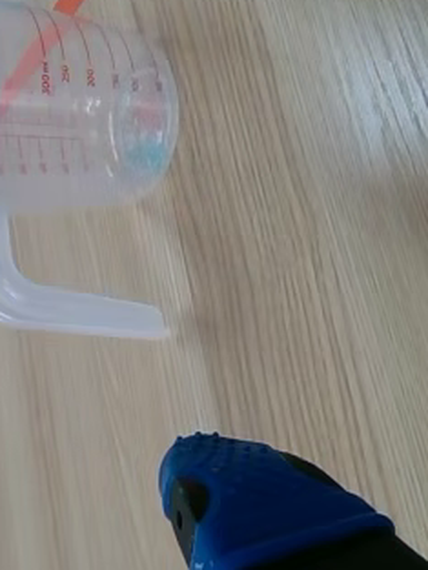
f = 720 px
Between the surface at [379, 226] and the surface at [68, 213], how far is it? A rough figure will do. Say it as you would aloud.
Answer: twenty-two centimetres
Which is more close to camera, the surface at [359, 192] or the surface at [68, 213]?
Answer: the surface at [359, 192]
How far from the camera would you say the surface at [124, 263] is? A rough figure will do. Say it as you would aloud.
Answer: thirty-four centimetres
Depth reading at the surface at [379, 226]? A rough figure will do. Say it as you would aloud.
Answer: twenty-one centimetres
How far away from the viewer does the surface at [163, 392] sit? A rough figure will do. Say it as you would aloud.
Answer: thirty-two centimetres
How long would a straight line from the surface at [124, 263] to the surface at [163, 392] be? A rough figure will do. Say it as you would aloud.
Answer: six centimetres
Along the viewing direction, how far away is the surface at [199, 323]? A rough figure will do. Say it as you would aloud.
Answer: twenty-nine centimetres
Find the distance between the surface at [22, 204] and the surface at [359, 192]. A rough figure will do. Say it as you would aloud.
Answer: thirteen centimetres
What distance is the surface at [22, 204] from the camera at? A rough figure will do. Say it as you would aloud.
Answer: twenty-seven centimetres
